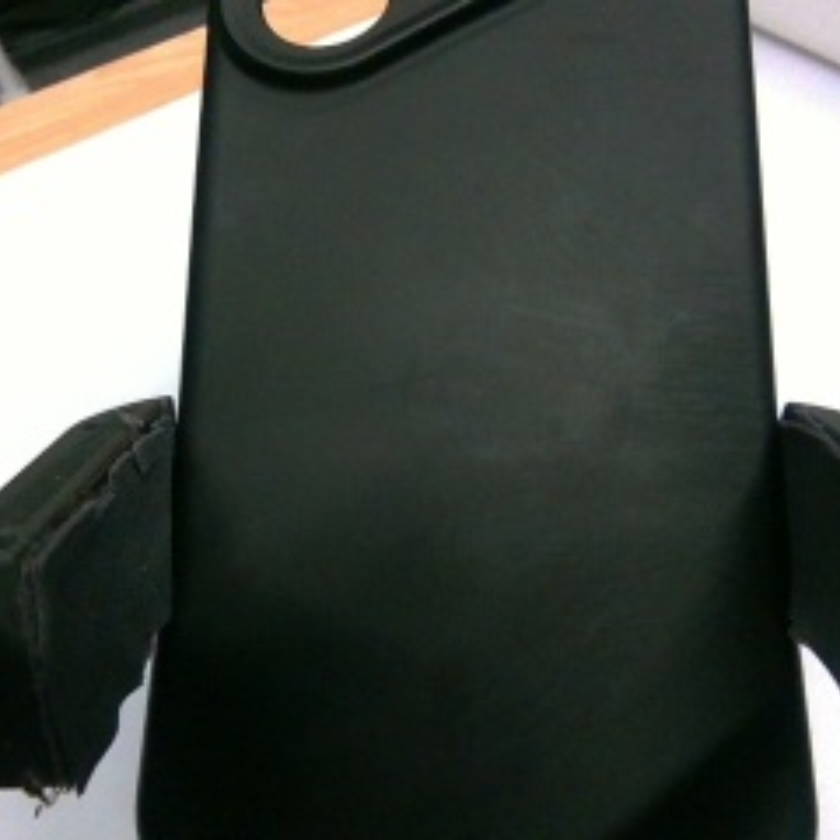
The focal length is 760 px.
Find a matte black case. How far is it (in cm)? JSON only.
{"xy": [477, 649], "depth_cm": 8.1}
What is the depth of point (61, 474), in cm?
7.6
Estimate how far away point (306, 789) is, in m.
0.079
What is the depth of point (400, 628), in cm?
8.1
